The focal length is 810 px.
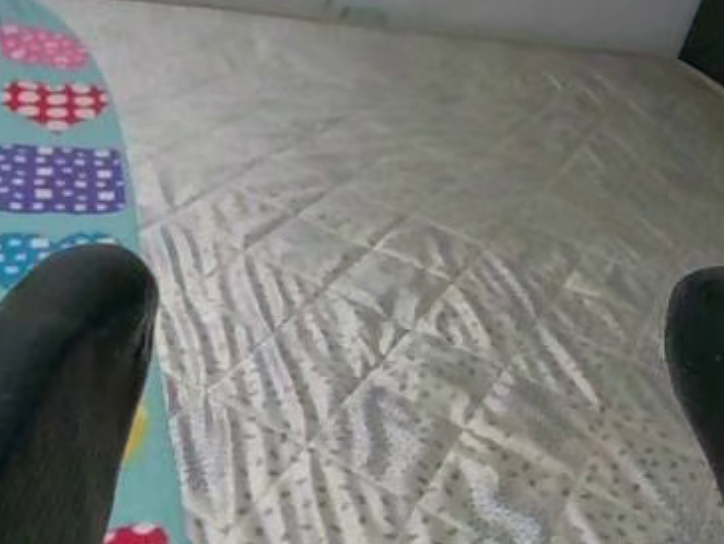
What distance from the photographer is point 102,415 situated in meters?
0.084

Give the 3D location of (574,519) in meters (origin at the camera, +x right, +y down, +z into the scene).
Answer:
(0.157, 0.182, 0.602)

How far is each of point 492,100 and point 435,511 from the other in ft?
2.818

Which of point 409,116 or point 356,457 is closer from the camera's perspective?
point 356,457

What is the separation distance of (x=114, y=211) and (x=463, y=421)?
1.318 feet

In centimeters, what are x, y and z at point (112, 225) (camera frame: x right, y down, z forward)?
(-24.3, -4.6, 78.1)

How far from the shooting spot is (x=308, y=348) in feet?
2.288

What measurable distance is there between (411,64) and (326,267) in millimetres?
662

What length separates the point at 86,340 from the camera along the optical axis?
79mm

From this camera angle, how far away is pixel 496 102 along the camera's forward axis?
129.3 centimetres

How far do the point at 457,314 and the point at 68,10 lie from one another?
807 mm

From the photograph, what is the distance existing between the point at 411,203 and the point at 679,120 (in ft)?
2.365

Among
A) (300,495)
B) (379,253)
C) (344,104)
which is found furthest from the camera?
(344,104)

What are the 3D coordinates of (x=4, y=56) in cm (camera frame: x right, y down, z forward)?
(-45.6, -27.6, 101.5)

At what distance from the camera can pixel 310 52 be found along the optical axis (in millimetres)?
1295

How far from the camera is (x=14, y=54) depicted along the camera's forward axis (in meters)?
1.022

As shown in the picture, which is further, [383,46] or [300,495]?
[383,46]

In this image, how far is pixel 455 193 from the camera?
0.998 metres

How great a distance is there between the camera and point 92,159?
0.869 meters

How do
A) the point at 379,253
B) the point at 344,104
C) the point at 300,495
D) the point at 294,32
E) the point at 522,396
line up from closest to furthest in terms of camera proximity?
the point at 300,495 < the point at 522,396 < the point at 379,253 < the point at 344,104 < the point at 294,32

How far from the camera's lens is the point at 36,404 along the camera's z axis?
6.9cm
